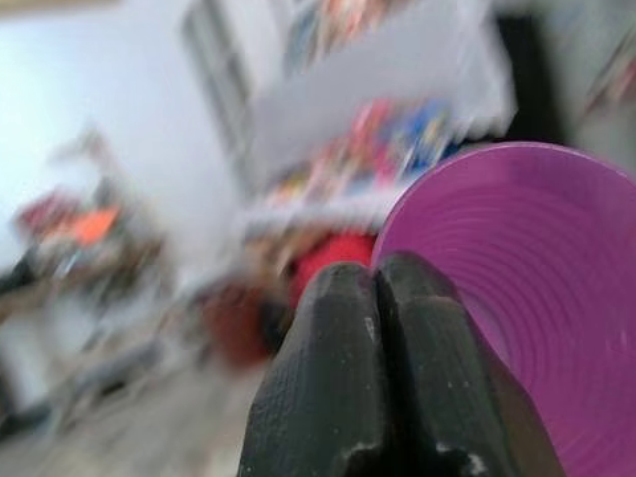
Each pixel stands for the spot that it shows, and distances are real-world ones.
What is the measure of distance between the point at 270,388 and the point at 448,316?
2.4 centimetres

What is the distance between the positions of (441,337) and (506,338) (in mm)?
96

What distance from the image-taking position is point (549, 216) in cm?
13.5

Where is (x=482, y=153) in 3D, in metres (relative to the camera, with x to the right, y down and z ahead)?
(0.038, -0.020, 0.121)

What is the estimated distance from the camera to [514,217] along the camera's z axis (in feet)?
0.453

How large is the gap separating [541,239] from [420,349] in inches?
3.51

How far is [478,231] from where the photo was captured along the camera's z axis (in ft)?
0.465

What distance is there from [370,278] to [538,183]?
0.066 metres

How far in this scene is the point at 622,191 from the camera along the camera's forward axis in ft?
0.387

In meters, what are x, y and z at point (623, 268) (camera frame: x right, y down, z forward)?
(0.075, 0.007, 0.126)

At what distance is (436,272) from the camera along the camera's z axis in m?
0.084

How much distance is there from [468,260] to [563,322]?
0.030 m

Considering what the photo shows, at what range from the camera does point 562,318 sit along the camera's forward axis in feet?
0.461

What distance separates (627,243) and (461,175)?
43 millimetres

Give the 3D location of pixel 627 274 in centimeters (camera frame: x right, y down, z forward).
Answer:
(7.6, 0.9, 12.6)

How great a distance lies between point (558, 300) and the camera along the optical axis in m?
0.141

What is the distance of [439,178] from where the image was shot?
0.122 metres

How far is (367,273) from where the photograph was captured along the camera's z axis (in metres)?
0.088
